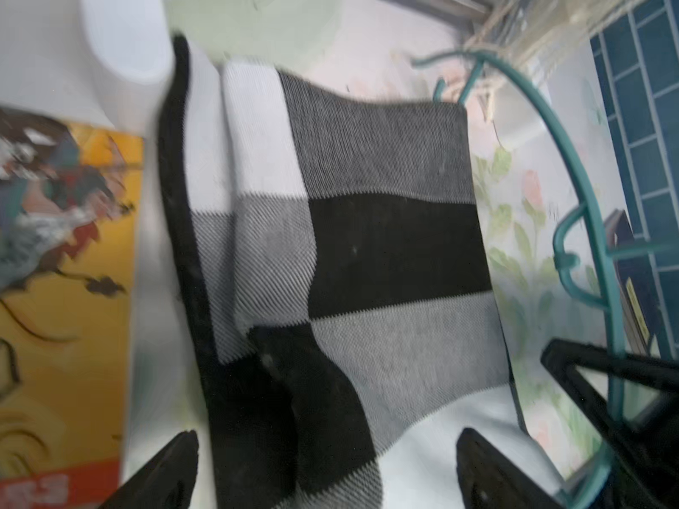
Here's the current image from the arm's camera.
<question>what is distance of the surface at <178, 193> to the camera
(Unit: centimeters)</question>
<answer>14.3 cm</answer>
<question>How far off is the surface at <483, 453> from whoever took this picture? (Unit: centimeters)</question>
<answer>7.6 cm</answer>
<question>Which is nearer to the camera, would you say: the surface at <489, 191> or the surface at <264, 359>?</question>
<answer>the surface at <264, 359></answer>
